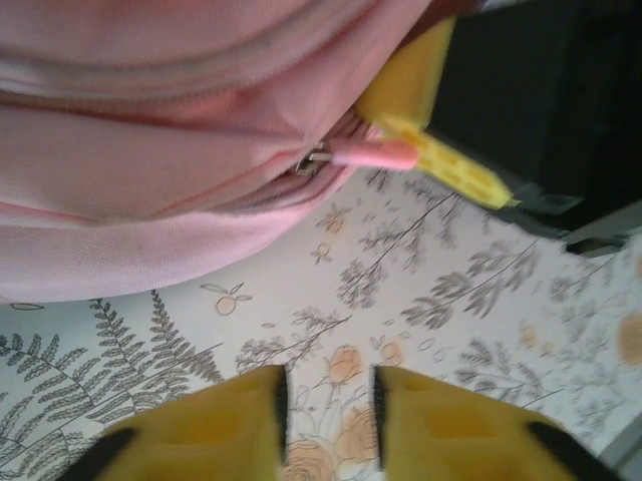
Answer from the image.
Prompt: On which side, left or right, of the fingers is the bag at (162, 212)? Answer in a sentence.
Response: In this image, the bag sits on the gripper's left.

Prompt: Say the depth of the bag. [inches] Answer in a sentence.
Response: The camera sees the bag at a depth of 3.8 in.

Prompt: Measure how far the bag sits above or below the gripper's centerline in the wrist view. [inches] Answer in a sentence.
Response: In gripper coordinates, the vertical delta from the gripper's pointing axis to the bag is 1.4 in up.

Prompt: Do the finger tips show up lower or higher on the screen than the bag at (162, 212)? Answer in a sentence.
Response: The finger tips are lower in the 2D image.

